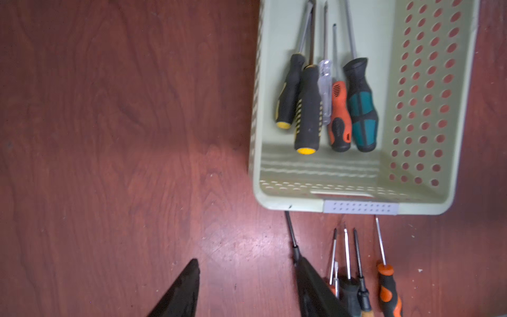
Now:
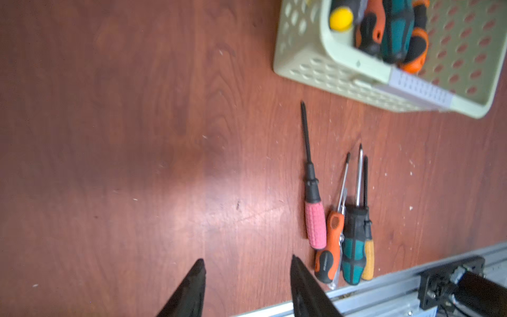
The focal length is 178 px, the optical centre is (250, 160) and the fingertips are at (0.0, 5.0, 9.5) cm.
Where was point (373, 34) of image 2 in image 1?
[343, 136]
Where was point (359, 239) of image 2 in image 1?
[354, 313]
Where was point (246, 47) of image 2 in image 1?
[230, 166]
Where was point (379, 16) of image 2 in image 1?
[346, 123]
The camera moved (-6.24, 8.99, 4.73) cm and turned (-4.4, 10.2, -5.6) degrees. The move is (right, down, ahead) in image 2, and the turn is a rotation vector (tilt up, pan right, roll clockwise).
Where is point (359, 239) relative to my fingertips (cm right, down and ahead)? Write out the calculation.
Match in image 1: (354, 313)
Lens distortion: small
With the camera's turn undone = (354, 313) rotated by (4.4, -10.2, 5.6) degrees = (298, 288)
Shift in x = 298 - 359 = -61 px
Pixels from centre = 298 - 250 = 48 px
Depth = (focal length * move right - pixels from centre * move ahead) / shift = (178 * (-6.24) - 48 * 4.73) / (-61) = (-1110.72 - 227.04) / (-61) = -1337.76 / (-61) = 21.9 cm
Right of the camera ~ 13.4 cm
Down from the camera ~ 9.1 cm
From the fingertips = (right, down, depth) - fingertips = (13.4, 9.1, 21.9) - (0.0, 5.0, 9.5) = (13.4, 4.1, 12.4) cm
If I closed now, would that point be between the fingertips? no
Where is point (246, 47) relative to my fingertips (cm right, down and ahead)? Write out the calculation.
Match in image 1: (230, 166)
Lens distortion: small, but non-square pixels can throw off triangulation
Depth by eye ~ 17.5 cm
Right of the camera ~ -0.4 cm
Down from the camera ~ -10.4 cm
From the fingertips = (right, down, depth) - fingertips = (-0.4, -10.4, 17.5) - (0.0, 5.0, 9.5) = (-0.4, -15.4, 8.0) cm
If I closed now, would that point be between the fingertips? no
